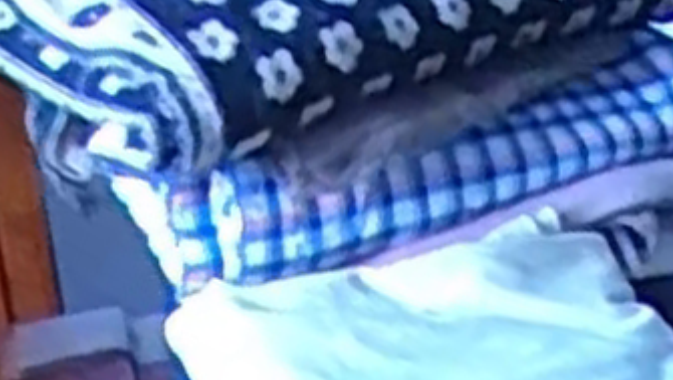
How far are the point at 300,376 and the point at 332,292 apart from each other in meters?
0.047

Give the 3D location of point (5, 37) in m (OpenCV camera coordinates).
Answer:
(-0.145, -0.068, 0.691)

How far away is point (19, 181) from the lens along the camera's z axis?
143.2cm

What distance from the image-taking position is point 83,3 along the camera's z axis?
26.53 inches

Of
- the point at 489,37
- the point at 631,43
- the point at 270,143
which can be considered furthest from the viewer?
the point at 631,43

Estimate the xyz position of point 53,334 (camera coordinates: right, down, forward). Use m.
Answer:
(-0.159, 0.081, 0.888)

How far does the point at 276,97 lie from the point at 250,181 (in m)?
0.051

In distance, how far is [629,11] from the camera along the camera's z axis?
2.452ft

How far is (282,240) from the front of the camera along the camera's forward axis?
65.7 cm

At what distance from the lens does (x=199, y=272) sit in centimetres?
65.2

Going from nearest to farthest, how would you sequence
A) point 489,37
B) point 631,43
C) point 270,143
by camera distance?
1. point 270,143
2. point 489,37
3. point 631,43

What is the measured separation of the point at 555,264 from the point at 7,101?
2.868 ft

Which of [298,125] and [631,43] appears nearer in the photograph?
[298,125]

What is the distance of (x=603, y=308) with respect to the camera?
2.148 ft

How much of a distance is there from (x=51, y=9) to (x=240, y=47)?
0.121 metres

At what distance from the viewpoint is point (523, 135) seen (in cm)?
70.6

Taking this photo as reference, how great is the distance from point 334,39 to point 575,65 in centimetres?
15.8

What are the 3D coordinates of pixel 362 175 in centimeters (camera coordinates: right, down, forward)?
(1.1, -0.6, 65.7)

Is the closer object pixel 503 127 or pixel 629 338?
pixel 629 338

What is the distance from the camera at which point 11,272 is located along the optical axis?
1447mm

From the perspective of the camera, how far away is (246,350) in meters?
0.619

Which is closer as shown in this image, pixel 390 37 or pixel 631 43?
pixel 390 37

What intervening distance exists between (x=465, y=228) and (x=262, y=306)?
0.343ft
